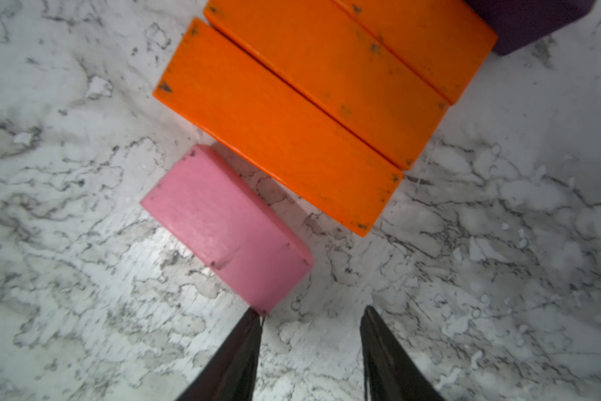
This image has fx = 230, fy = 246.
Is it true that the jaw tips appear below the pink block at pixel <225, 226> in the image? Yes.
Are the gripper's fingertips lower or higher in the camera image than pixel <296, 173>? Lower.
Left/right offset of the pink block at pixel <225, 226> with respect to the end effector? Left: 3.2 centimetres.
